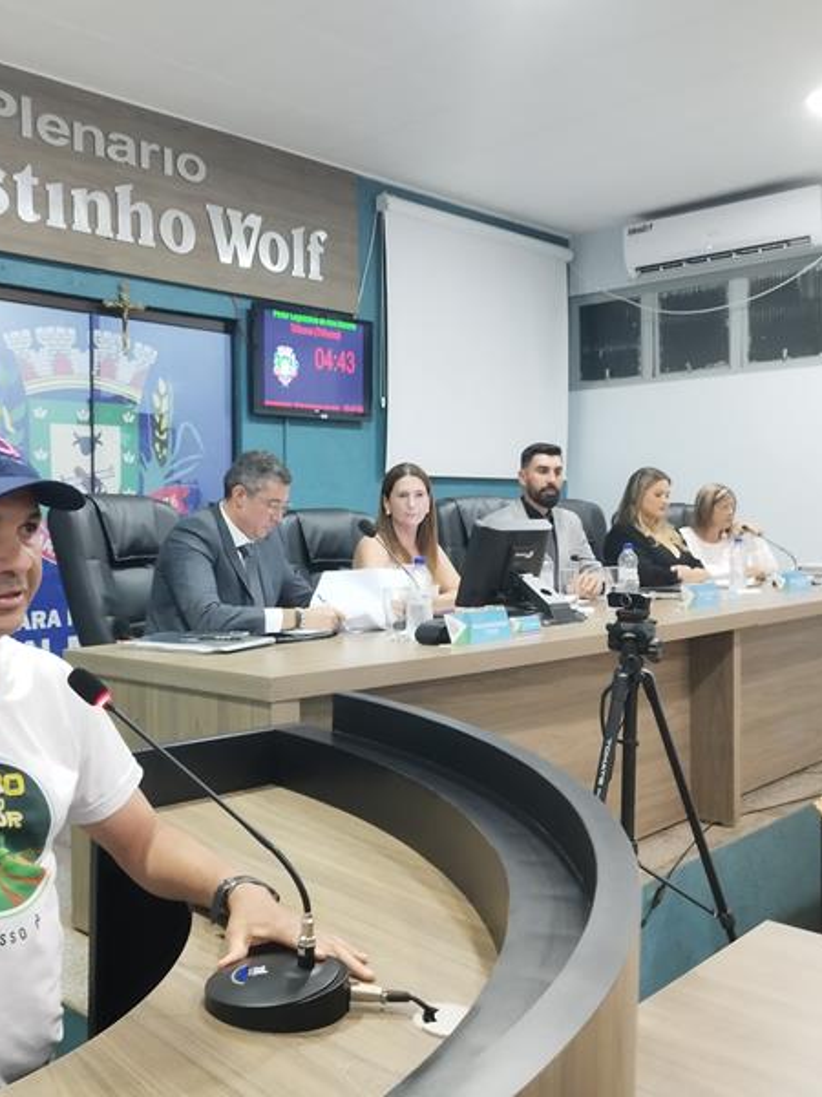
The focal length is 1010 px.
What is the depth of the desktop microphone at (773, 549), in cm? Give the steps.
Edge pixels: (738, 524), (796, 566)
Real size parallel to the image plane ≈ 34.8 cm
Apparent size = √((796 − 738)² + (566 − 524)²) = 72 px
Distance from the camera = focal length × real size ÷ apparent size = 1010 × 34.8 ÷ 72 = 488.2 cm
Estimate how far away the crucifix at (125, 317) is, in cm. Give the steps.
Edge pixels: (122, 281), (125, 354)
Real size parallel to the image plane ≈ 36.0 cm
Apparent size = √((125 − 122)² + (354 − 281)²) = 73 px
Distance from the camera = focal length × real size ÷ apparent size = 1010 × 36.0 ÷ 73 = 498.1 cm
